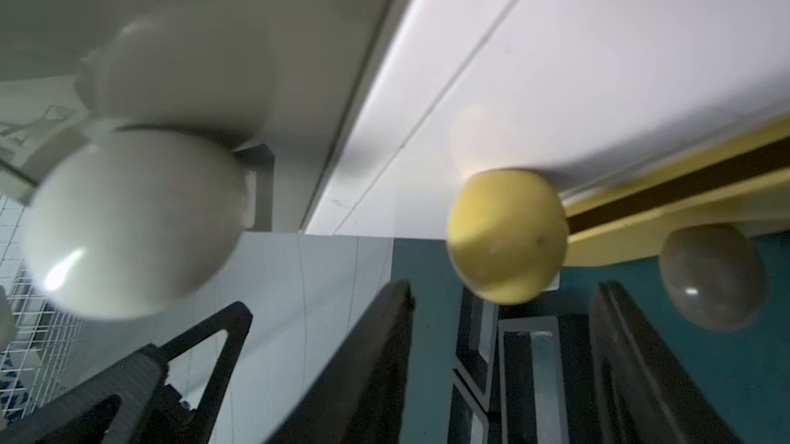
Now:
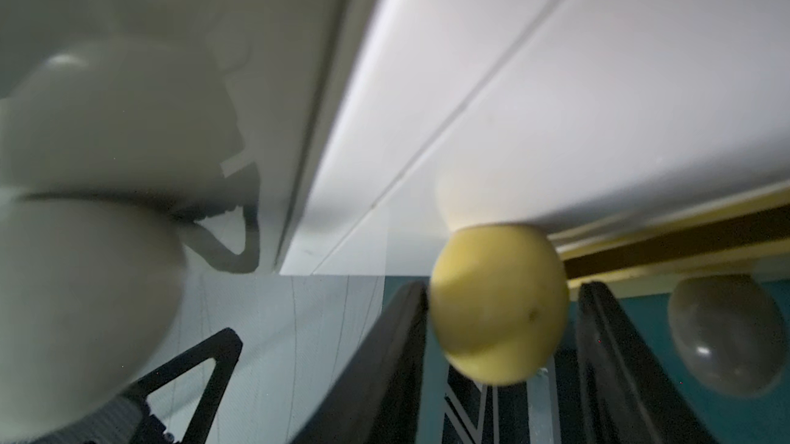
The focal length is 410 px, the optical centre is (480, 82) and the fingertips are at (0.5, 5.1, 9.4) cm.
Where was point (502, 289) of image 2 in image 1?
[512, 220]
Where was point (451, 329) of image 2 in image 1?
[465, 258]
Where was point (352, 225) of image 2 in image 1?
[381, 169]
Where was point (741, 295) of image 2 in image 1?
[724, 240]
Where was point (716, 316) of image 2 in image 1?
[702, 260]
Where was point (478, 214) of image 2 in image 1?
[491, 158]
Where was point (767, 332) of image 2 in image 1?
[747, 272]
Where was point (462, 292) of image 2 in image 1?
[478, 219]
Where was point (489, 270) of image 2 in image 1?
[501, 204]
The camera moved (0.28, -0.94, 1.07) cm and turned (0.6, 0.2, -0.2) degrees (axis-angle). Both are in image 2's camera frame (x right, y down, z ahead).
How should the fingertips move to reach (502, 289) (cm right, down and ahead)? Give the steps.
Match in image 1: (512, 220)
Lens distortion: small
Corrected for the turn = (512, 220) rotated by (-0.6, -0.2, 0.2) degrees = (510, 225)
Parallax in y = 225 - 289 = -64 px
Pixels from centre = 225 - 82 = 143 px
Depth = (focal length * move down - pixels from centre * move ahead) / parallax = (410 * (-0.94) - 143 * 1.07) / (-64) = (-385.4 - 153.01) / (-64) = -538.41 / (-64) = 8.4 cm
Right of the camera ~ 0.4 cm
Down from the camera ~ 4.0 cm
Offset = (right, down, depth) - fingertips = (0.4, 4.0, 8.4) - (0.5, 5.1, 9.4) = (-0.1, -1.1, -1.0) cm
If I closed now, would that point be between the fingertips? maybe
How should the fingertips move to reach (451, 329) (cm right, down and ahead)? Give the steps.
Match in image 1: (465, 258)
Lens distortion: small
Corrected for the turn = (465, 258) rotated by (-0.6, -0.2, 0.2) degrees = (463, 263)
Parallax in y = 263 - 329 = -66 px
Pixels from centre = 263 - 82 = 181 px
Depth = (focal length * move down - pixels from centre * move ahead) / parallax = (410 * (-0.94) - 181 * 1.07) / (-66) = (-385.4 - 193.67) / (-66) = -579.07 / (-66) = 8.8 cm
Right of the camera ~ -0.6 cm
Down from the camera ~ 4.9 cm
Offset = (right, down, depth) - fingertips = (-0.6, 4.9, 8.8) - (0.5, 5.1, 9.4) = (-1.1, -0.2, -0.6) cm
If I closed now, would that point be between the fingertips? yes
